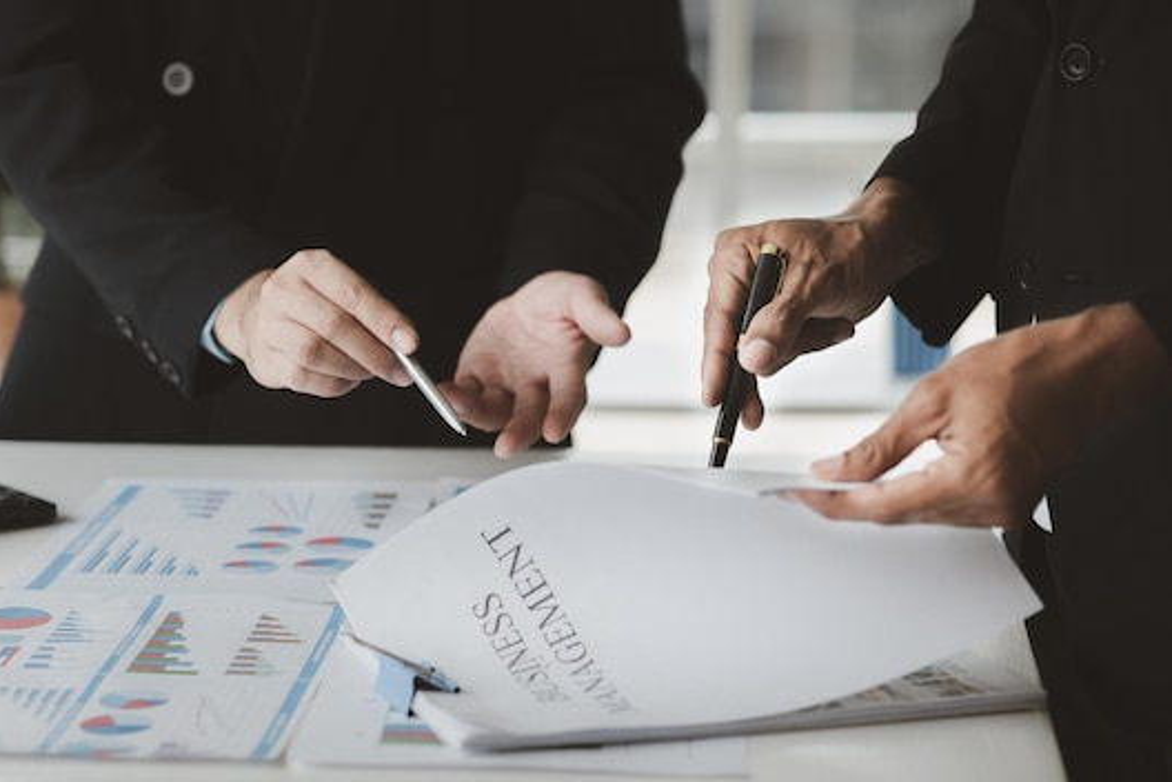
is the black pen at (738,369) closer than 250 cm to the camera yep
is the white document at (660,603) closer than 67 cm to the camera nope
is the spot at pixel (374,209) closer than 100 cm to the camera nope
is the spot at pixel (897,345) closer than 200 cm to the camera nope
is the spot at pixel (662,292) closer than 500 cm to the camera yep
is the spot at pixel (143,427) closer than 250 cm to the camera yep
